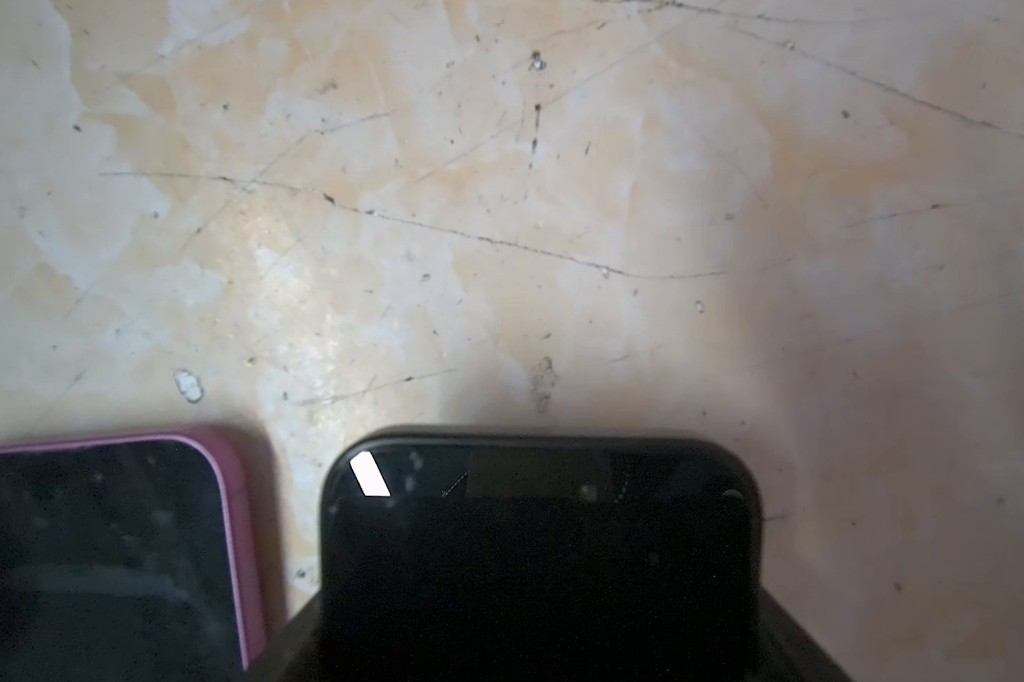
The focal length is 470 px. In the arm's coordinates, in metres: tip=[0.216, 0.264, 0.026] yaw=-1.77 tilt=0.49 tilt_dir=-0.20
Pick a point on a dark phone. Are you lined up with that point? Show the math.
Dark phone: at (87, 552)
Going straight down, the gripper lands at: (528, 575)
Offset right in the image ≈ -0.095 m
Offset up in the image ≈ 0.008 m
Image right, in the arm's axes = (cos(yaw), sin(yaw)) = (cos(-1.77), sin(-1.77)) = (-0.198, -0.980)
Image up, in the arm's axes = (-sin(yaw), cos(yaw)) = (0.980, -0.198)
Move = offset right × image right + offset up × image up = -0.095 × (-0.198, -0.980) + 0.008 × (0.980, -0.198) = (0.027, 0.092) m
New position = tip + move = (0.216, 0.264) + (0.027, 0.092) = (0.243, 0.356) m
Length of the move = √(0.027² + 0.092²) = 0.096 m
Lined up (within 0.02 m)? 0.096 ≥ 0.02, so no
